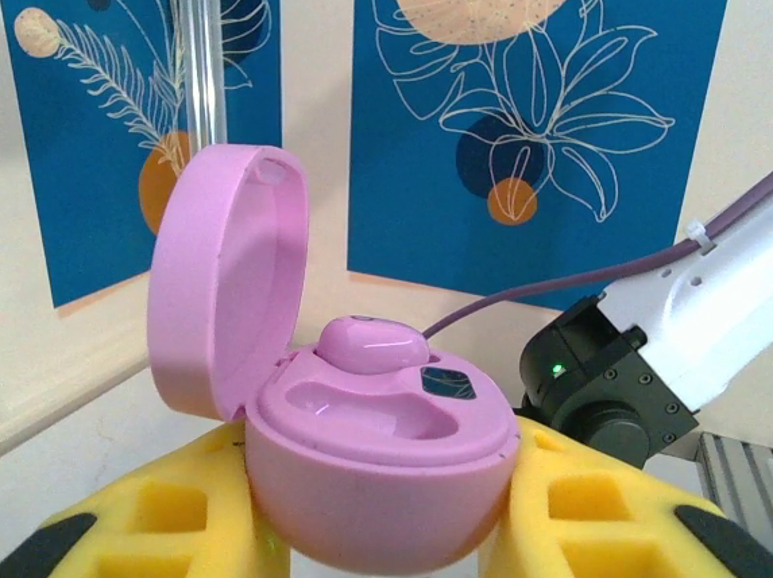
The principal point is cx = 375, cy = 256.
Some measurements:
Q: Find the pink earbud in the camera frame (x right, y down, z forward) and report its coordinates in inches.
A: (-0.1, 0.6, 3.4)
